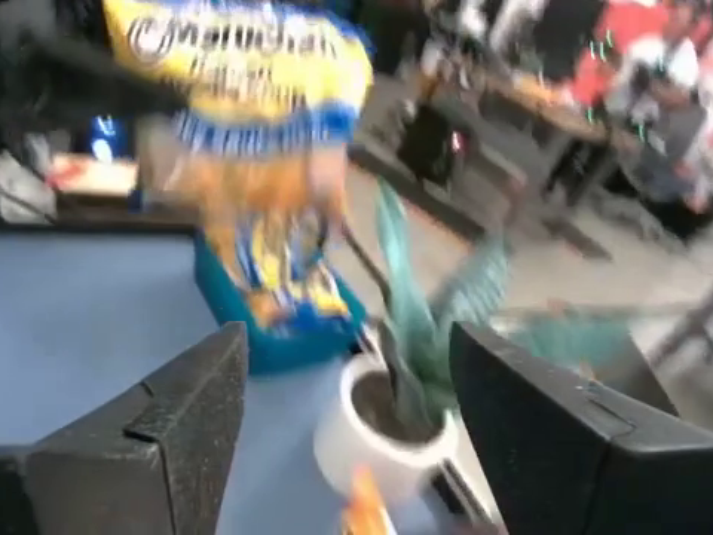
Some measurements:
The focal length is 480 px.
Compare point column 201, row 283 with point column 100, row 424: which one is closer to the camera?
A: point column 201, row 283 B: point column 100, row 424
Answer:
B
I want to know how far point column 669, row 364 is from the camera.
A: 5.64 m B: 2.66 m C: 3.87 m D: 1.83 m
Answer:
B
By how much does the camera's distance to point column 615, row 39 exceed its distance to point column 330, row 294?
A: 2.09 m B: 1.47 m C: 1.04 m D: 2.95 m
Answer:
D
